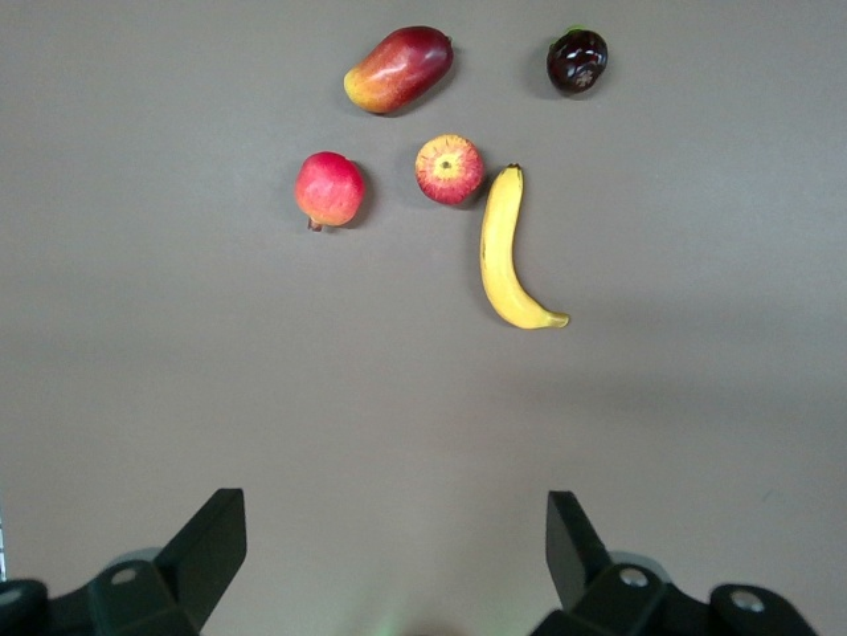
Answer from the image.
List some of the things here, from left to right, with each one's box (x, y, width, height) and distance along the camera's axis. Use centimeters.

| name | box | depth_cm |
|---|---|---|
| red apple | [294, 151, 71, 81] | 54.5 |
| red apple | [344, 26, 110, 88] | 52.8 |
| red apple | [416, 134, 68, 71] | 53.2 |
| yellow banana | [480, 164, 90, 166] | 57.4 |
| dark purple eggplant | [547, 26, 60, 68] | 51.3 |

